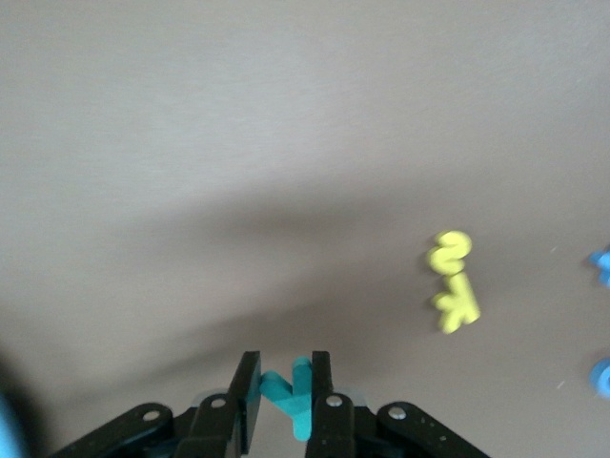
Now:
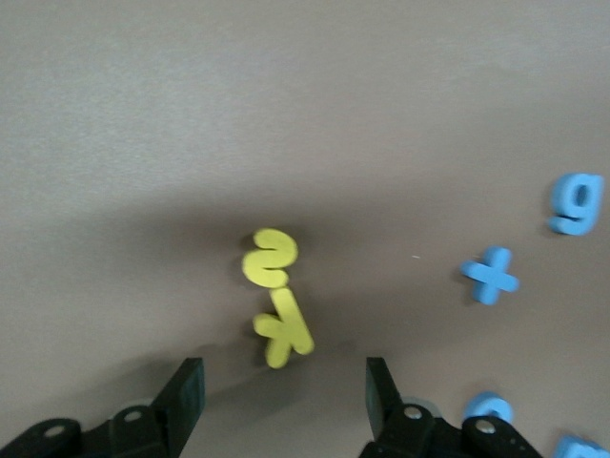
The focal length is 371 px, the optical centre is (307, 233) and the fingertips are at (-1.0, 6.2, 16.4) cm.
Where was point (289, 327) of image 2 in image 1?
[462, 302]
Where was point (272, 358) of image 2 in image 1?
[448, 325]
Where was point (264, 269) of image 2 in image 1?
[445, 261]
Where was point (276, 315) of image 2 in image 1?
[452, 294]
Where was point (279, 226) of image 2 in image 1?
[455, 228]
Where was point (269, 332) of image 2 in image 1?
[445, 307]
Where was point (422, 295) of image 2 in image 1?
[558, 279]
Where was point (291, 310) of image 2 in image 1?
[464, 290]
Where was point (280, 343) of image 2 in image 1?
[455, 314]
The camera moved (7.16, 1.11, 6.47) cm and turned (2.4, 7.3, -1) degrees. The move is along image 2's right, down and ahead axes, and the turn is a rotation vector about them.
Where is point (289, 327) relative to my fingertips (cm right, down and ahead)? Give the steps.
Match in image 1: (462, 302)
Lens distortion: small
Corrected for the turn = (462, 302) rotated by (-2.4, -7.3, 1) degrees = (409, 317)
Parallax in x = 409 - 289 = 120 px
Pixels from centre = 409 - 307 = 102 px
Depth = (focal length * move right - pixels from centre * move ahead) / parallax = (371 * 7.16 - 102 * 6.47) / 120 = (2656.36 - 659.94) / 120 = 1996.42 / 120 = 16.6 cm
Right of the camera = (x - centre x) * depth / focal length = (289 - 307) * 16.6 / 371 = -0.8 cm
Down from the camera = (y - centre y) * depth / focal length = (327 - 233) * 16.6 / 371 = 4.2 cm
Offset = (right, down, depth) - fingertips = (-0.8, 4.2, 16.6) - (-1.0, 6.2, 16.4) = (0.2, -2.0, 0.2) cm
Is that point where the fingertips would close? no
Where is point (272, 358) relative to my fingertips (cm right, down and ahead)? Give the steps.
Match in image 1: (448, 325)
Lens distortion: small
Corrected for the turn = (448, 325) rotated by (-2.4, -7.3, 1) degrees = (396, 340)
Parallax in x = 396 - 272 = 124 px
Pixels from centre = 396 - 307 = 89 px
Depth = (focal length * move right - pixels from centre * move ahead) / parallax = (371 * 7.16 - 89 * 6.47) / 124 = (2656.36 - 575.83) / 124 = 2080.53 / 124 = 16.8 cm
Right of the camera = (x - centre x) * depth / focal length = (272 - 307) * 16.8 / 371 = -1.6 cm
Down from the camera = (y - centre y) * depth / focal length = (358 - 233) * 16.8 / 371 = 5.7 cm
Offset = (right, down, depth) - fingertips = (-1.6, 5.7, 16.8) - (-1.0, 6.2, 16.4) = (-0.6, -0.5, 0.4) cm
Is that point where the fingertips would close? yes
